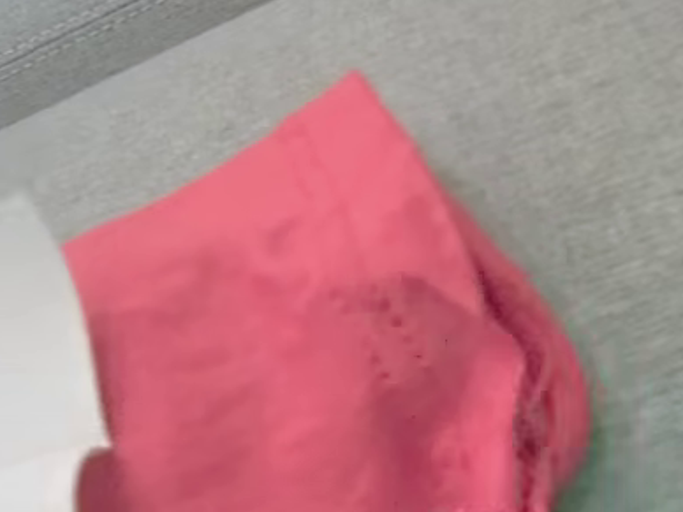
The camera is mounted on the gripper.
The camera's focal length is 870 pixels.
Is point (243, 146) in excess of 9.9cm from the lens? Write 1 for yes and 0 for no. 1
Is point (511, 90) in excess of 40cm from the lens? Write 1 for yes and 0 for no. 0
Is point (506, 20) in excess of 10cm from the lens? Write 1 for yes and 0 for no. 1
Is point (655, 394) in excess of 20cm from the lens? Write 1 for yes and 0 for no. 0
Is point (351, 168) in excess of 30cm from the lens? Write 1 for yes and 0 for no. 0
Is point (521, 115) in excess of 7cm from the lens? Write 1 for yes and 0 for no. 1
